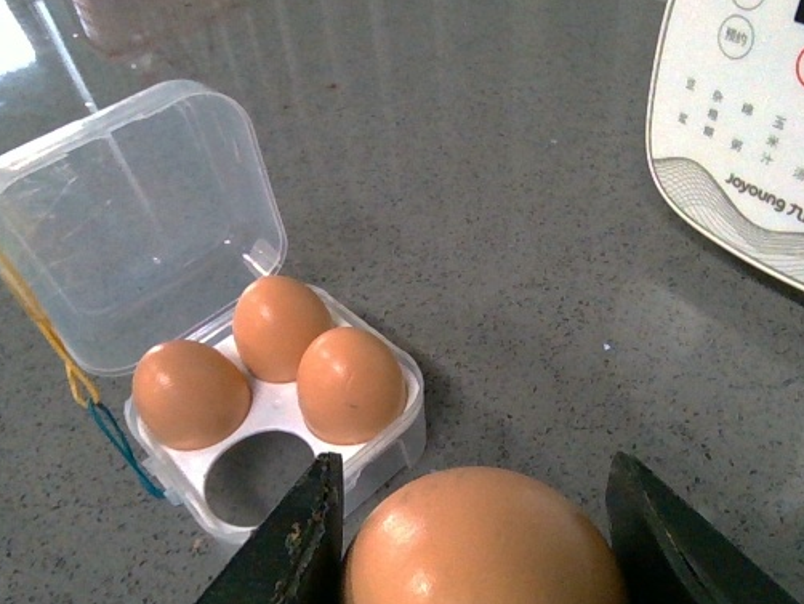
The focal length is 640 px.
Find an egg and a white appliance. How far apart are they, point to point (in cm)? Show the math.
Egg: at (482, 599), depth ≈ 7.8 cm
White appliance: at (795, 135), depth ≈ 24.7 cm
Gap in the image plane ≈ 17.9 cm
Depth gap = 24.7 - 7.8 = 16.9 cm
Distance = √(gap in the image plane² + depth gap²) = √(17.9² + 16.9²) = 24.6 cm
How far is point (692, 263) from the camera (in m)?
0.327
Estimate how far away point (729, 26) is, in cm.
24.9
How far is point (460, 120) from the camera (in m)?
0.456
